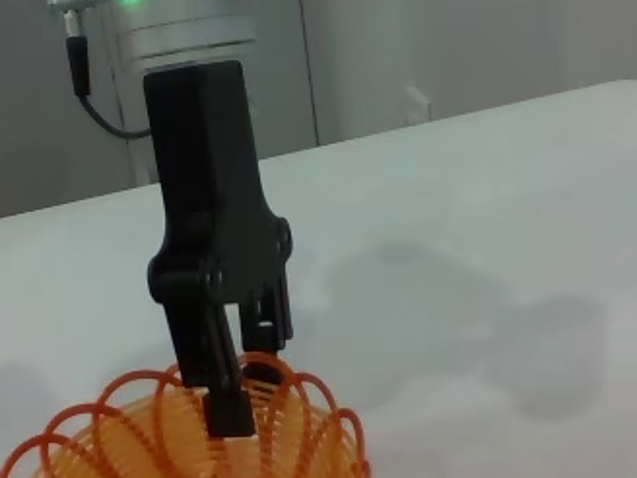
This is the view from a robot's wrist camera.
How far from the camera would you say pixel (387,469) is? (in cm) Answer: 51.7 cm
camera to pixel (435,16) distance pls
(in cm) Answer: 134.9 cm
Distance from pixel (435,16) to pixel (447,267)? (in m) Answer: 0.736 m
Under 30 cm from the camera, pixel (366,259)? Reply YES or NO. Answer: NO
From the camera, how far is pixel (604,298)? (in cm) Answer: 62.6 cm
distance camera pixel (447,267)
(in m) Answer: 0.667 m
